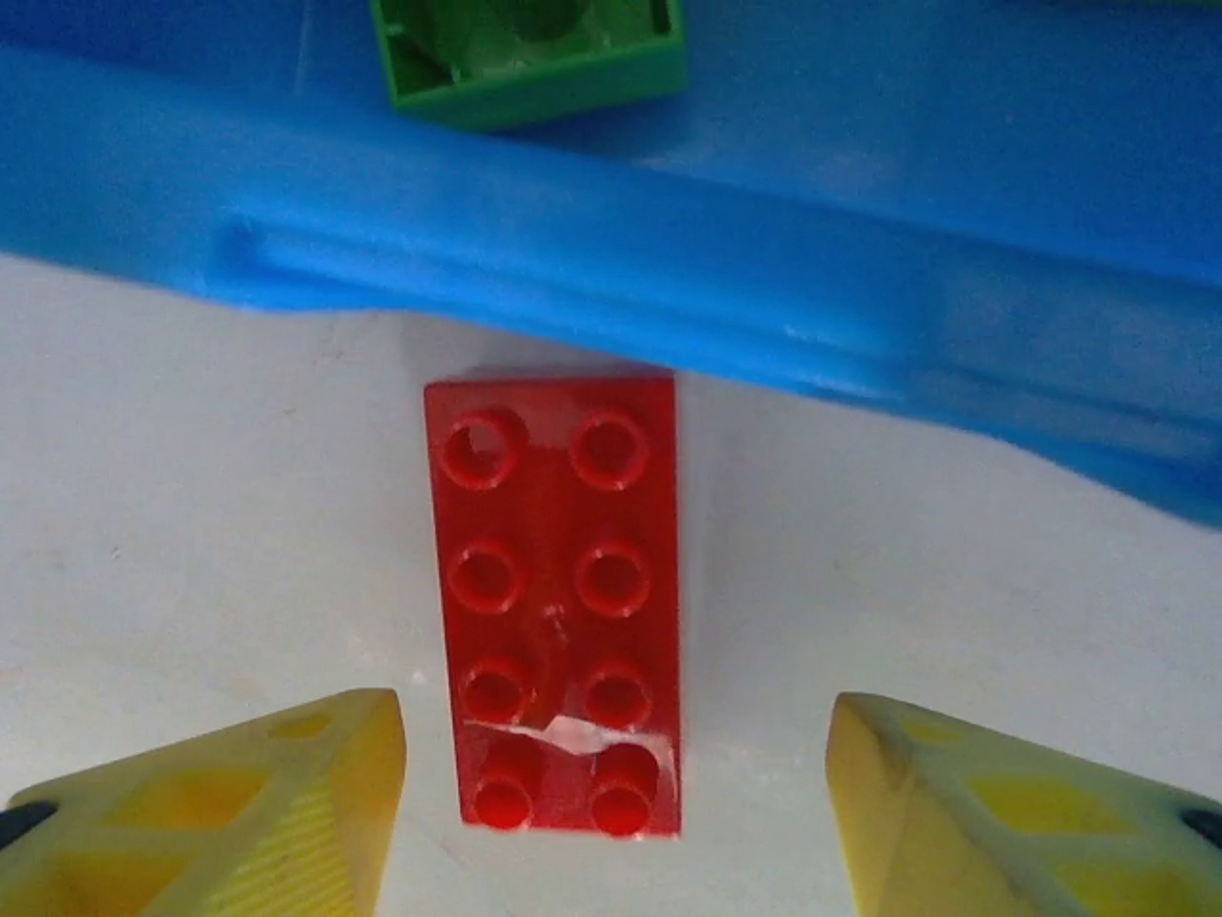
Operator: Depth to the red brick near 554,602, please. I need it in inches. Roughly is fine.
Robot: The camera is 4 in from the red brick near 554,602.
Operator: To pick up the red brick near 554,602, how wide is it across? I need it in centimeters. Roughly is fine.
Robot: roughly 3 cm
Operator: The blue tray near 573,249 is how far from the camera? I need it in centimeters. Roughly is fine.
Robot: That's 5 cm.
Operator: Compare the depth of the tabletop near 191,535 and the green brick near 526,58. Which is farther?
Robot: The tabletop lies farther out.
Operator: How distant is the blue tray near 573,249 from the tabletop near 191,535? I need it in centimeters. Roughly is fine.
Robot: 10 cm or so.
